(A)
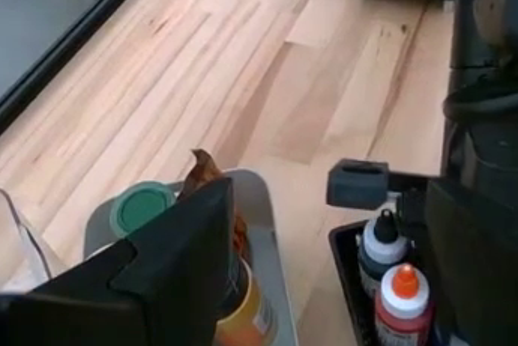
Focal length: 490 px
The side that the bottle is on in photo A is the right.
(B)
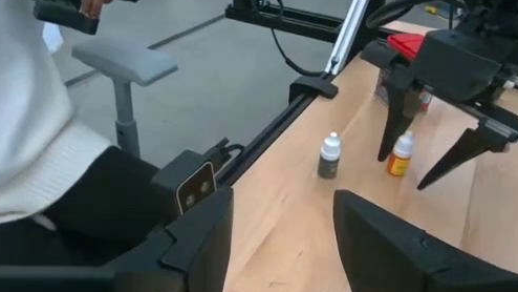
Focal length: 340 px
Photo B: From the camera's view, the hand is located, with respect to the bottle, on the left.
